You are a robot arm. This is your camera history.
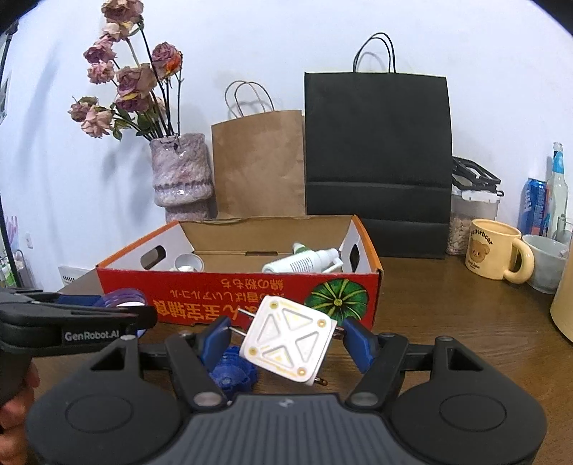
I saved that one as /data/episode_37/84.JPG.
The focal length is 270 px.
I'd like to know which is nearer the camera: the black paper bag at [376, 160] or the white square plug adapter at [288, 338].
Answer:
The white square plug adapter
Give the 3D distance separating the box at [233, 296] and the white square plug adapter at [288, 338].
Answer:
5.5 inches
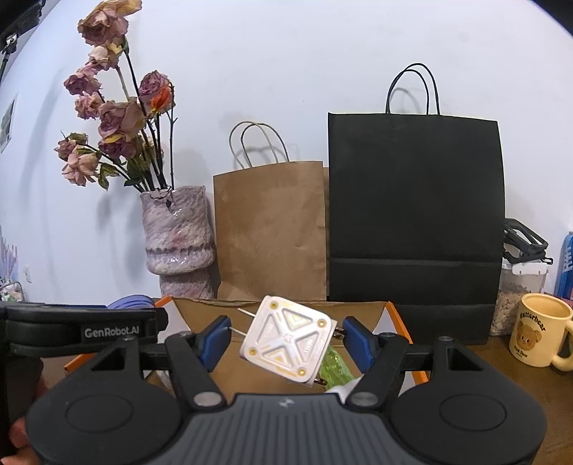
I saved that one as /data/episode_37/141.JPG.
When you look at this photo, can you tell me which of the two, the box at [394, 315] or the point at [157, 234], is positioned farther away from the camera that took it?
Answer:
The point at [157, 234]
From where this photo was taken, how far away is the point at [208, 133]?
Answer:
18.8 inches
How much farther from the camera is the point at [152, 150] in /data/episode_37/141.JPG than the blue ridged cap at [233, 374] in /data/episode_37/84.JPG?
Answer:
8.2 inches
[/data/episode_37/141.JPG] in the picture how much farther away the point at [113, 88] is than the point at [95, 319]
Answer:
16.6 inches
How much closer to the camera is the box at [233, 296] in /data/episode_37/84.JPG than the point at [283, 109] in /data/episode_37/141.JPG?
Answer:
7.0 inches
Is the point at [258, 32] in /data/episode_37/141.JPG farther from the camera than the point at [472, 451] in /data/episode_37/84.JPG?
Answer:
Yes
